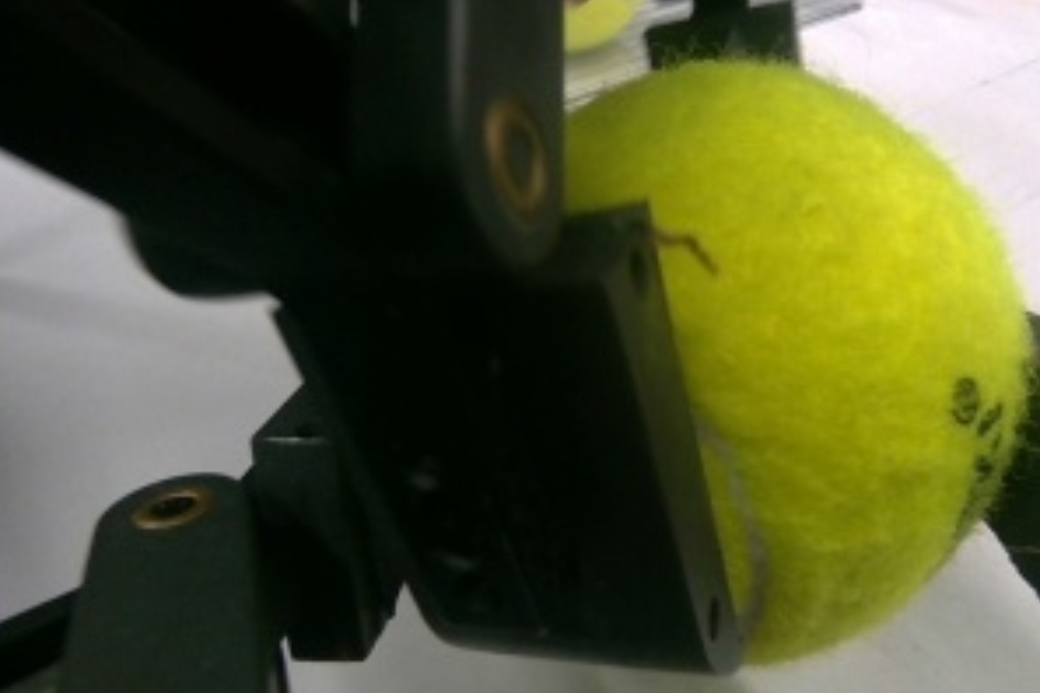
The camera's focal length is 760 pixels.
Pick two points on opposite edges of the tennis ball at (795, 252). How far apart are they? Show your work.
Real span ≈ 5.3 cm
Endpoints: (722, 66), (925, 580)
Span in the image = √((925 - 722)² + (580 - 66)²) = 553 px
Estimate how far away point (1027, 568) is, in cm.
8.5
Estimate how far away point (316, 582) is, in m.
0.074
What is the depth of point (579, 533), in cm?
6.5
